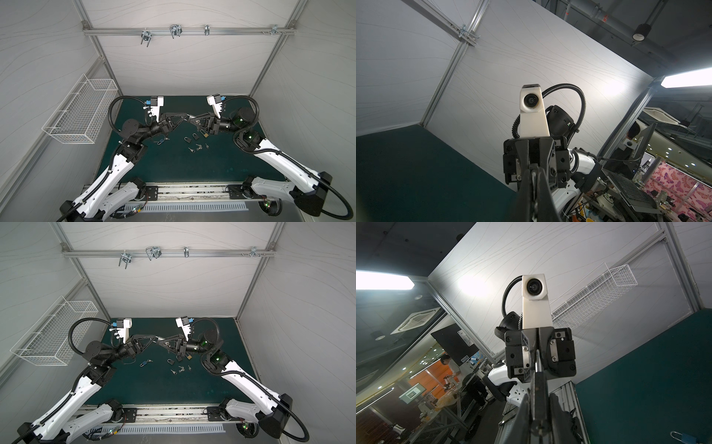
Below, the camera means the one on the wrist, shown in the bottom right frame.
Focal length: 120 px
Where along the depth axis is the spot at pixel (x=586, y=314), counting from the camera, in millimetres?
654 mm
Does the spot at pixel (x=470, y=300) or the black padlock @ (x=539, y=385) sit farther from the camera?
The spot at pixel (x=470, y=300)
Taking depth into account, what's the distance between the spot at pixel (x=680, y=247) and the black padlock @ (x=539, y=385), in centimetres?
84.5 cm
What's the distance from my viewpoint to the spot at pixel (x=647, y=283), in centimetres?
61.4 cm
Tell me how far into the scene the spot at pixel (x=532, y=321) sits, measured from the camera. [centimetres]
19.5 cm
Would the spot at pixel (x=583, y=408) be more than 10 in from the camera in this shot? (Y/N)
Y
